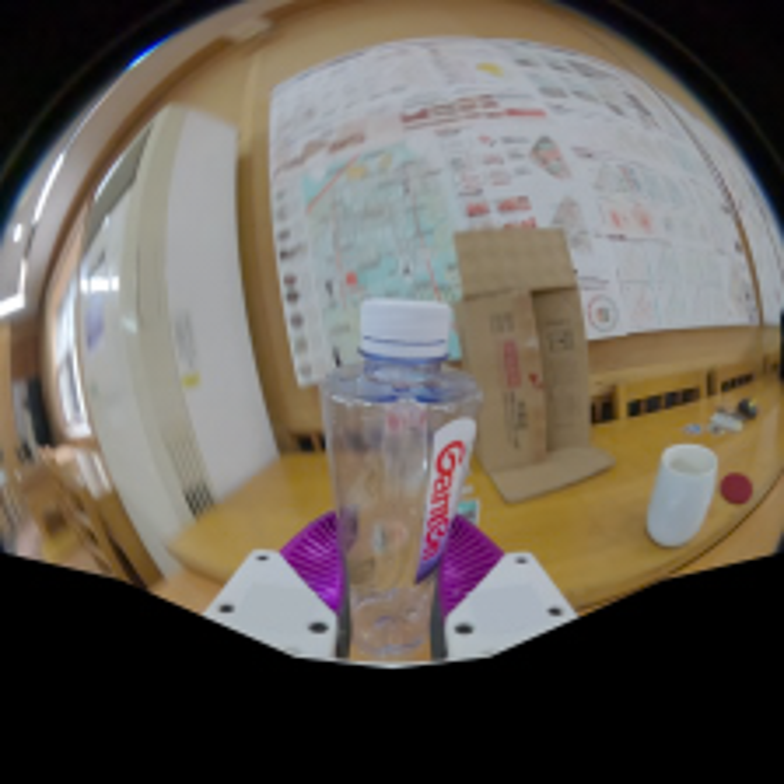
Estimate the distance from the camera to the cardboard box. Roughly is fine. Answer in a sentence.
Measured from the camera, the cardboard box is 43 cm away.
